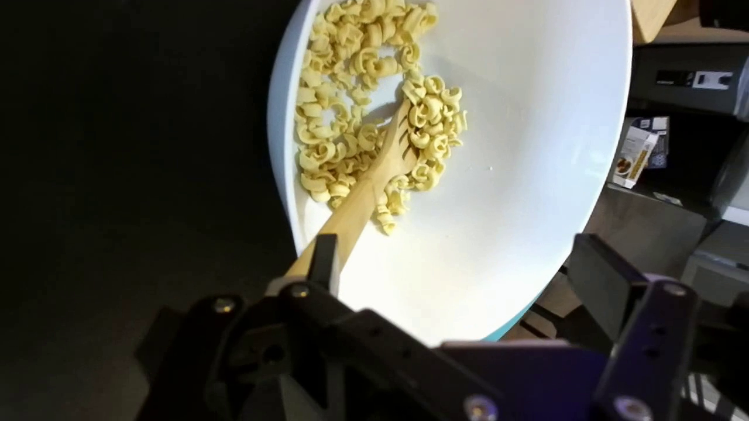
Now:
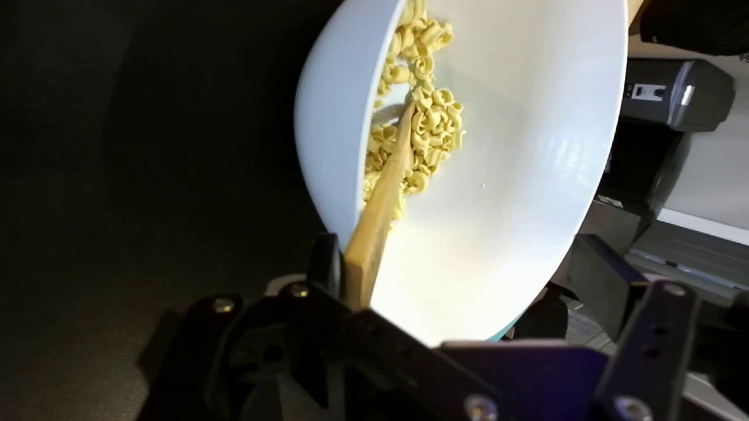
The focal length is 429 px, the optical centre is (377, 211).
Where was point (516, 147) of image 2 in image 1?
[519, 141]
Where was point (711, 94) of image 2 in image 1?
out of view
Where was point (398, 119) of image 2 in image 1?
[392, 116]
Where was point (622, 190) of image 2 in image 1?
[682, 188]
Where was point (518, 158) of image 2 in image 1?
[521, 152]
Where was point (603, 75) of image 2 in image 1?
[607, 61]
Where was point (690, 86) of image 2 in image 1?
out of view
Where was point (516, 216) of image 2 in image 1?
[517, 213]
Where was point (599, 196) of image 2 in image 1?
[654, 193]
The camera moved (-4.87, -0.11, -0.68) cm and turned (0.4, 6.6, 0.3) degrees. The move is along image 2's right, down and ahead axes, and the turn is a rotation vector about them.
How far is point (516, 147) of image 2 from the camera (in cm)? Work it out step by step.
Match in image 1: (519, 141)
Lens distortion: small
Corrected for the turn = (519, 141) rotated by (-0.4, -6.6, -0.3) degrees = (465, 146)
Parallax in x = 465 − 516 = -51 px
Pixels from centre = 465 − 377 = 88 px
Depth = (focal length × move right − pixels from centre × move ahead) ÷ parallax = (429 × (-4.87) − 88 × (-0.68)) ÷ (-51) = (-2089.23 − (-59.84)) ÷ (-51) = -2029.39 ÷ (-51) = 39.8 cm
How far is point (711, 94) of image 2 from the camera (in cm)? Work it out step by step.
Match in image 1: out of view, so can't triangulate
Depth by eye ≈ 163.7 cm
